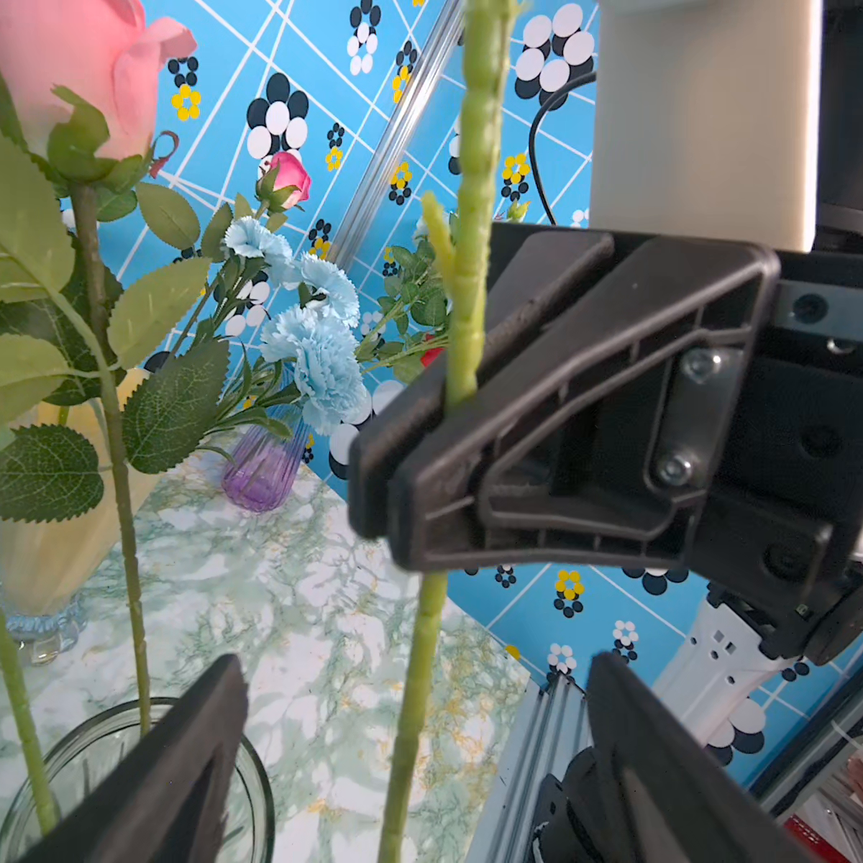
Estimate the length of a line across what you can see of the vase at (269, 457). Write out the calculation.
Real size ≈ 9.6 cm
Edge pixels: (237, 445), (297, 468)
Size in pixels = sqrt((297 - 237)^2 + (468 - 445)^2) = 64 px
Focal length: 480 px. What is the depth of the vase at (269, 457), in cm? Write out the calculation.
Distance from the camera = focal length * real size / size in pixels = 480 * 9.6 / 64 = 72.0 cm
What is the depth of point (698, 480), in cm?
9.2
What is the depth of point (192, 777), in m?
0.076
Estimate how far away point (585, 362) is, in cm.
7.3
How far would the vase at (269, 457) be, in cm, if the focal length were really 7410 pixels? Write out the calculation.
Distance from the camera = focal length * real size / size in pixels = 7410 * 9.6 / 64 = 1111.5 cm
